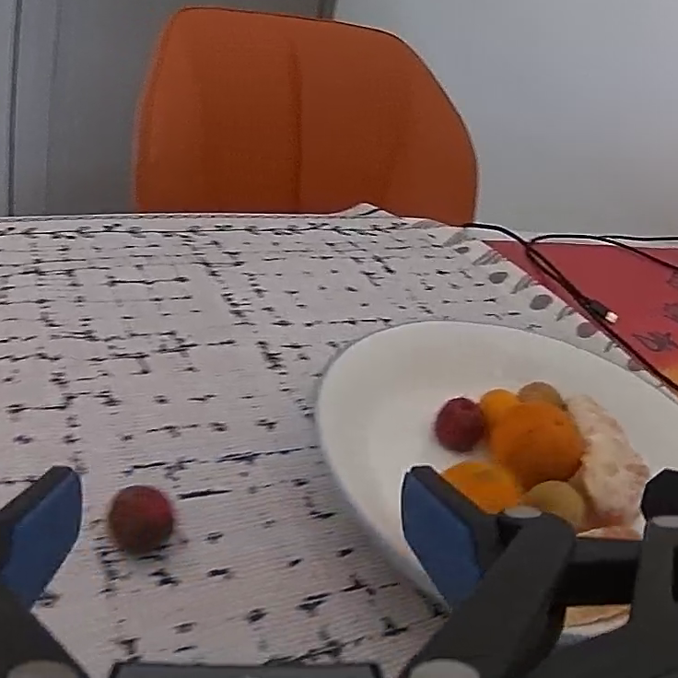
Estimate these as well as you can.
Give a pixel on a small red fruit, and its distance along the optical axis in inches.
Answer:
(x=140, y=518), 9 inches
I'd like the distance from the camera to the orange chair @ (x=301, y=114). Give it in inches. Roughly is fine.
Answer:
roughly 33 inches
